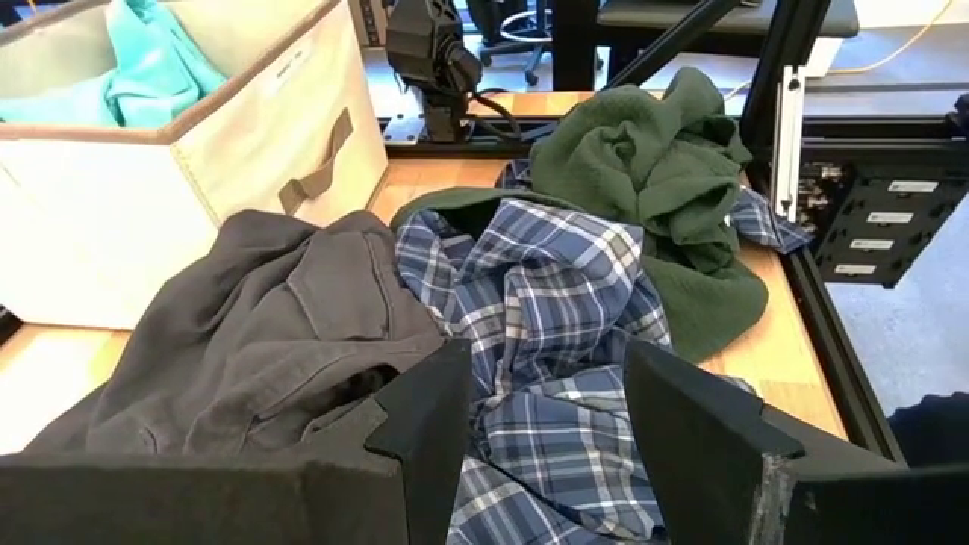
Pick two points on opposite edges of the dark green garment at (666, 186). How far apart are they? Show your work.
Physical size ≈ 23.0 cm
Edges: (589, 99), (766, 299)
Size in the image = √((766 − 589)² + (299 − 99)²) = 267 px
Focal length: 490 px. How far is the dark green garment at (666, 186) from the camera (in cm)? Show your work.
Distance from the camera = focal length × physical size / size in the image = 490 × 23.0 / 267 = 42.2 cm
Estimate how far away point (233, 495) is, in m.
0.04
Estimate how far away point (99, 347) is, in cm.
44.2
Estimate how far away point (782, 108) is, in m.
0.50
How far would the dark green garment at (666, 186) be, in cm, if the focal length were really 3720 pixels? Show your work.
Distance from the camera = focal length × physical size / size in the image = 3720 × 23.0 / 267 = 320.4 cm
